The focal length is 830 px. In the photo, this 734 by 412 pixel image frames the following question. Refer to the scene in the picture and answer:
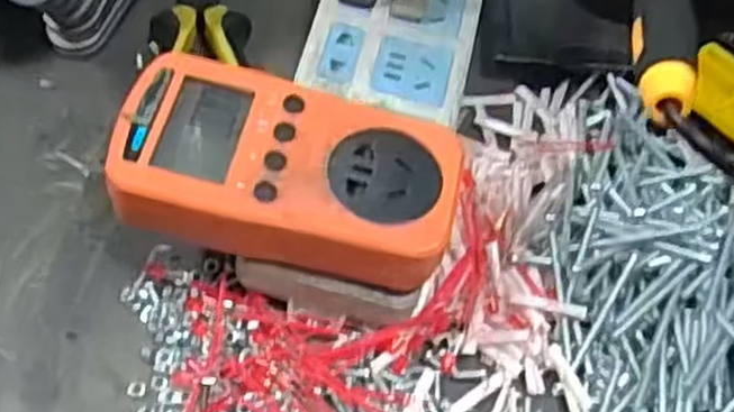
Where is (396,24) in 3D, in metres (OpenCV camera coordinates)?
(0.013, -0.086, 0.401)

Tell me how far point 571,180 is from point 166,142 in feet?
0.61

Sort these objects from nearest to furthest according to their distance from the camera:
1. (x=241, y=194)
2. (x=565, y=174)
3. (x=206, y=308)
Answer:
1. (x=241, y=194)
2. (x=206, y=308)
3. (x=565, y=174)

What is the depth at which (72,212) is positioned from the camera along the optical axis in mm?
370

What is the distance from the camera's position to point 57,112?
1.318 ft

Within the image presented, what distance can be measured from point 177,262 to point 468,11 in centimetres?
18.5

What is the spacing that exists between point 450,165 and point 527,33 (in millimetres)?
148

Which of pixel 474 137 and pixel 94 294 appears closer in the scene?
pixel 94 294

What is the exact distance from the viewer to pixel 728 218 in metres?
0.38

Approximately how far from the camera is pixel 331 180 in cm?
30.7

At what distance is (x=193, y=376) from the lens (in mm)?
333

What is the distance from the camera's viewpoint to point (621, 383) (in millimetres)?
345

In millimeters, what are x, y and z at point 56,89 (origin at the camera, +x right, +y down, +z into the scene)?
(-157, -59, 410)

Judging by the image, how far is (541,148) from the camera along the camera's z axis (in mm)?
408

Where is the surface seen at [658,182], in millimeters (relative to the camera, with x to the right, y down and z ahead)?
(129, -10, 389)

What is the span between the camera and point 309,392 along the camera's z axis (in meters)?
0.33

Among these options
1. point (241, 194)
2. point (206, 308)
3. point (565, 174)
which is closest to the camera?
point (241, 194)

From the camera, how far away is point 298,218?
295 mm

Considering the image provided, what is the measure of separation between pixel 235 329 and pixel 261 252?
5.2cm

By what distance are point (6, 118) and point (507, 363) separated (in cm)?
26.4

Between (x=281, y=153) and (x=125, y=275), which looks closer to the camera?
(x=281, y=153)

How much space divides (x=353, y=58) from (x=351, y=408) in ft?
0.52
